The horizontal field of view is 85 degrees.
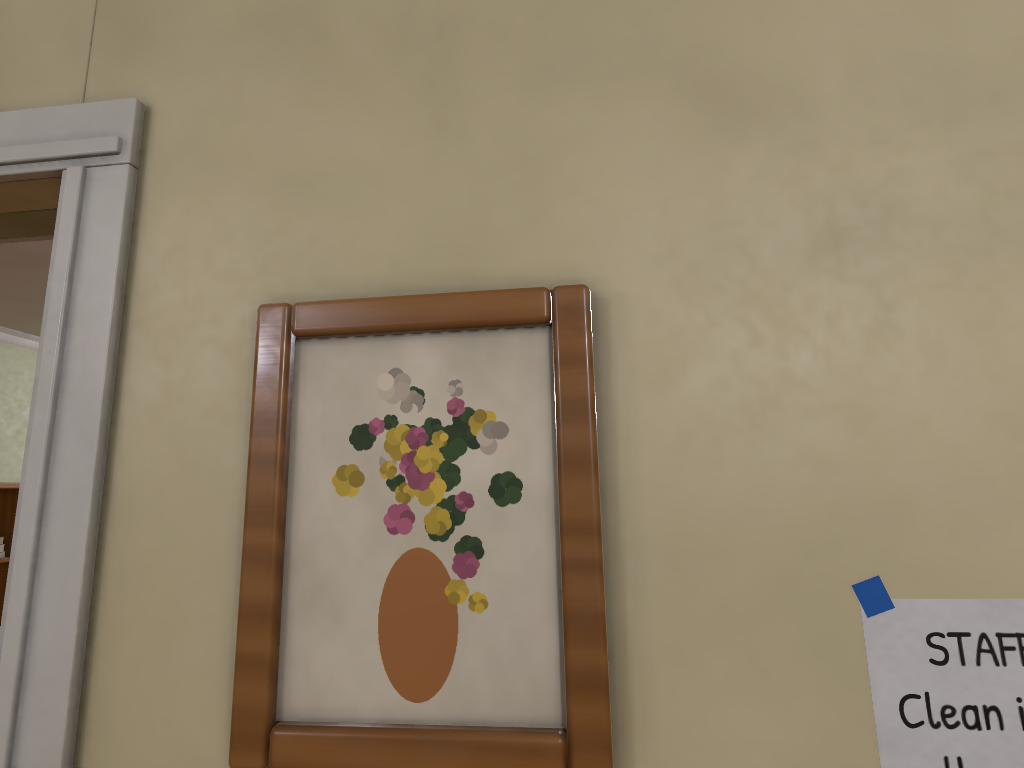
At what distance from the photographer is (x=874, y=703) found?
19.50 inches

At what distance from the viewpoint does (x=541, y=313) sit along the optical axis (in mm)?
567

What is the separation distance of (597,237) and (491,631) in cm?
41.5

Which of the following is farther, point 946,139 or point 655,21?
point 655,21

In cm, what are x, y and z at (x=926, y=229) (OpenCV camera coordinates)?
(41.7, -15.6, 56.4)

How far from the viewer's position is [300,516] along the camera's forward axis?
1.884 feet

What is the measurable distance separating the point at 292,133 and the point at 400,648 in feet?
1.942

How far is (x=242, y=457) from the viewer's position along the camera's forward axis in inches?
23.88

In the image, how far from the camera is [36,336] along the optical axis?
3.211m

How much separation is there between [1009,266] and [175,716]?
3.088ft

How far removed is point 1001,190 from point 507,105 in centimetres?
51.9

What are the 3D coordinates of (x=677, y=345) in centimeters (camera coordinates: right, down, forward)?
(16.9, -3.9, 57.3)

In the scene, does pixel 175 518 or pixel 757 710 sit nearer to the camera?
pixel 757 710

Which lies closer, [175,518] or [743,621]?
[743,621]

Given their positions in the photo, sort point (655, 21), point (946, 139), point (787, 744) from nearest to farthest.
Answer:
point (787, 744)
point (946, 139)
point (655, 21)

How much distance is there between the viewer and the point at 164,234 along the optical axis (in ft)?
2.192

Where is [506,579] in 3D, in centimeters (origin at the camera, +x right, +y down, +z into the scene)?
(-0.5, 18.8, 53.9)

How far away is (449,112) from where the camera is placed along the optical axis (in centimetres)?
65.2

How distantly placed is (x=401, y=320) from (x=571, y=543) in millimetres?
281

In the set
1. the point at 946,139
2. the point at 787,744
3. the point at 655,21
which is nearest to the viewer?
the point at 787,744

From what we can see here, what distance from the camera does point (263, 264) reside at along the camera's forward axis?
64.5 cm

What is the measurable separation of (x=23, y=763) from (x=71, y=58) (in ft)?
2.714

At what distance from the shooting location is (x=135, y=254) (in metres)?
0.668
